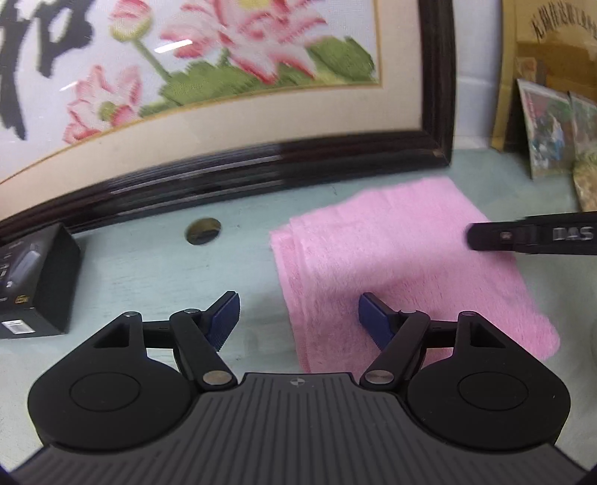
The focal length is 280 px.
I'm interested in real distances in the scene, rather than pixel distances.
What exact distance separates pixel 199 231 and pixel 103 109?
0.501ft

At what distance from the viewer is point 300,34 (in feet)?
0.645

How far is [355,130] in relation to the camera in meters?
0.252

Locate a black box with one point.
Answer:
(34, 284)

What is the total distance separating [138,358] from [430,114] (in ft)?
0.987

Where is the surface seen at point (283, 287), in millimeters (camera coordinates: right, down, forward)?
(-11, 39, 187)

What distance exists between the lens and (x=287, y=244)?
0.199 metres

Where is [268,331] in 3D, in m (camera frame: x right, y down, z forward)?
(-0.020, 0.067, 0.174)

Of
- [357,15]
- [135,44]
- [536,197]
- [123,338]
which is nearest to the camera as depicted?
[123,338]

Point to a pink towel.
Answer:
(396,261)

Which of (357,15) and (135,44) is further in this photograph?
(357,15)

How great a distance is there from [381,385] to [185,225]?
0.763ft

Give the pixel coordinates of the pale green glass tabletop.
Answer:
(149, 269)

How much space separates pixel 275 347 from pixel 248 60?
223 mm

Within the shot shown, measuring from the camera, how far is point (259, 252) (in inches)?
8.73

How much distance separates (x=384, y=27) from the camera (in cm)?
19.9

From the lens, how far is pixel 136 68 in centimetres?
18.3

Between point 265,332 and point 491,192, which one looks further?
point 491,192

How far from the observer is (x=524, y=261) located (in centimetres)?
19.3

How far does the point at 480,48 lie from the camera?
0.876ft
